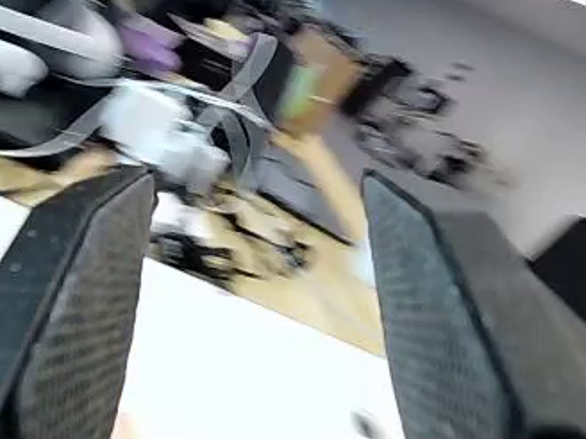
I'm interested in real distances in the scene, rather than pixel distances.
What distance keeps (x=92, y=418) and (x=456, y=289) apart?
0.160 ft

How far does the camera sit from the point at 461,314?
2.51 inches

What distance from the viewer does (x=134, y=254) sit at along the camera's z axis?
8.7 centimetres

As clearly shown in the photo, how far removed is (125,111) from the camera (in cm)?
63.0

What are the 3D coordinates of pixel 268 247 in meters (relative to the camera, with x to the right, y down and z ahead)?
(-0.035, 0.038, 0.773)

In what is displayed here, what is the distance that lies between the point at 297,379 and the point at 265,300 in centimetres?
11.6

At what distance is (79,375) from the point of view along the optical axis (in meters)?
0.07

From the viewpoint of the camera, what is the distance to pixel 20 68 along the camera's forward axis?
21.41 inches

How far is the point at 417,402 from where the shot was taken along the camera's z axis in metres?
0.08

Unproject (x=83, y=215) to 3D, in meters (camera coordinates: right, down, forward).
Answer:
(-0.029, -0.001, 0.072)

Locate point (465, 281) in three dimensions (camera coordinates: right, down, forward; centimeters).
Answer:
(2.0, 0.7, 6.5)

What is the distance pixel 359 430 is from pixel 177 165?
1.155 ft

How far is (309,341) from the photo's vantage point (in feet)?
2.08

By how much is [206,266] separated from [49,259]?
1.752ft

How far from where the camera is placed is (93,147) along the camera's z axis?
645 mm

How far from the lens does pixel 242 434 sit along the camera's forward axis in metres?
0.46

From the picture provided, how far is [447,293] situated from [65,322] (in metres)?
0.04
